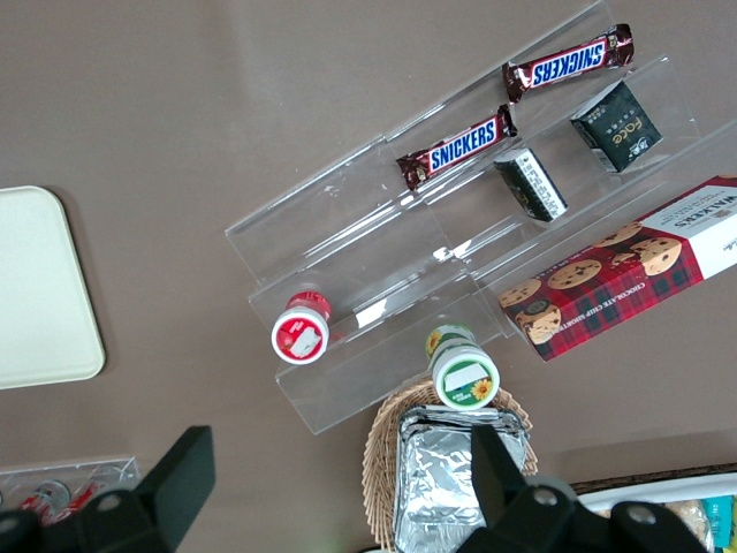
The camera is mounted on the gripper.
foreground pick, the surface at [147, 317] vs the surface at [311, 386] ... surface at [311, 386]
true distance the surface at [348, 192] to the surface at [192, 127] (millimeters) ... 195
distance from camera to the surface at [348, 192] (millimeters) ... 551
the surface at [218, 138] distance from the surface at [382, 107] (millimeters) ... 196
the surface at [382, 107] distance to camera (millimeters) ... 534
